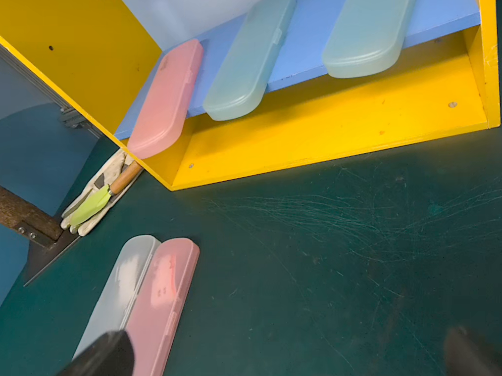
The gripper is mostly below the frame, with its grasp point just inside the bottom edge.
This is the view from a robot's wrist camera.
Give me the range from the camera to the pink case near (x=159, y=303). Use inches. Digits only.
17.5
Lateral offset, tool tip to the pink case near (x=159, y=303) (inches)? Digits only. Use signs: + is right.
-6.7
